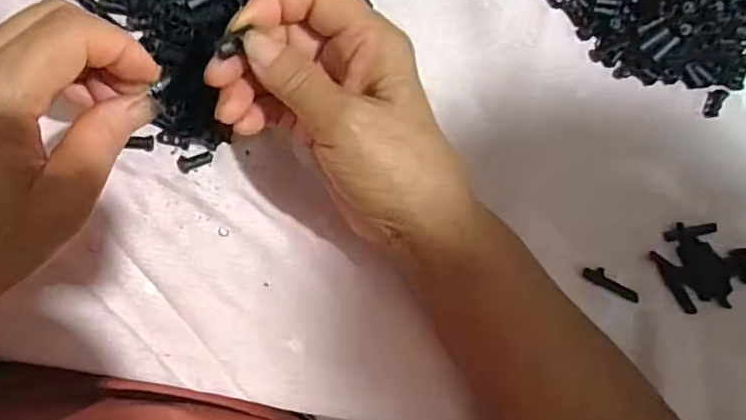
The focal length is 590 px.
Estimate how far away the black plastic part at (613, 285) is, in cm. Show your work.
Endpoints: (582, 268), (639, 299)
Physical span ≈ 3.7 cm
Span in the image = sqrt((639 - 582)^2 + (299 - 268)^2) = 65 px
Depth = focal length * physical span / span in the image = 590 * 3.7 / 65 = 33.6 cm
